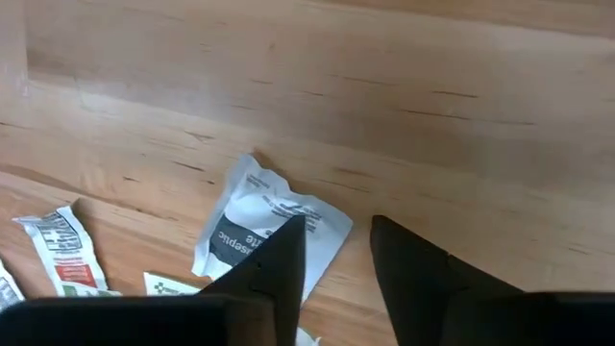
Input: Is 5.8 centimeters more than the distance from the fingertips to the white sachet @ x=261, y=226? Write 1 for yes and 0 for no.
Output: 1
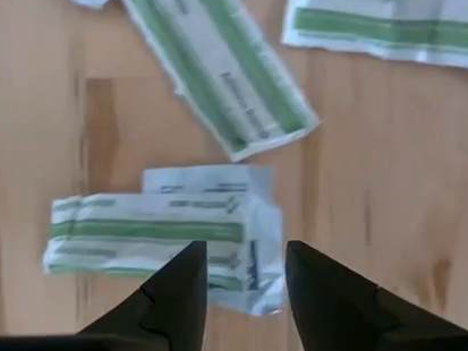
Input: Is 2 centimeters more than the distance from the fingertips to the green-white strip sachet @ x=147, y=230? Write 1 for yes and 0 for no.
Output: 0
